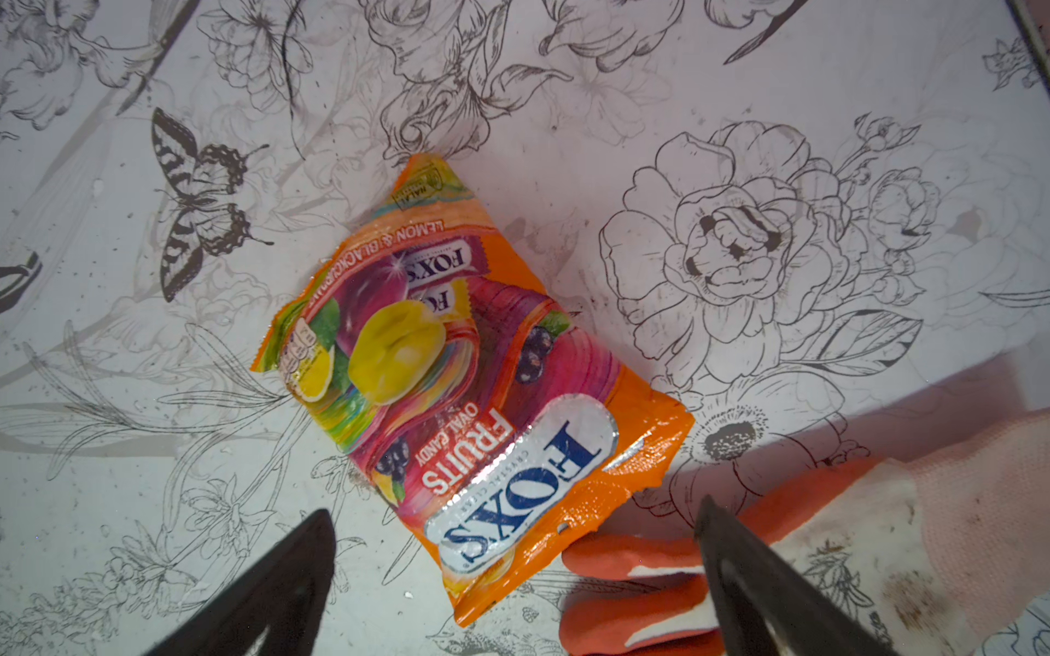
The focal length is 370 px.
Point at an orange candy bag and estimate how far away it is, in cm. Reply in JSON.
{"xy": [501, 429], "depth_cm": 13.7}
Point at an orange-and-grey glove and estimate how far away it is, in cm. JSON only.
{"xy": [920, 543], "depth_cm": 14.1}
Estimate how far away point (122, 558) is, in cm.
20.4
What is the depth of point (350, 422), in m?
0.160
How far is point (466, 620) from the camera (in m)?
0.168
